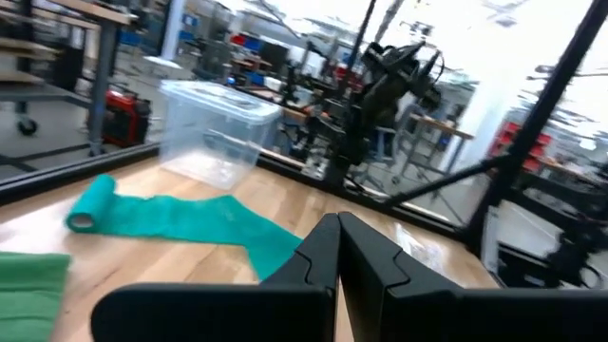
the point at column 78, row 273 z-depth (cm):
30.5
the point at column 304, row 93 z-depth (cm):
250.1
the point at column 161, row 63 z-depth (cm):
341.1
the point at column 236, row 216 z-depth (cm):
50.0
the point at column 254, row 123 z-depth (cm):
53.9
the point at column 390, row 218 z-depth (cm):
75.9
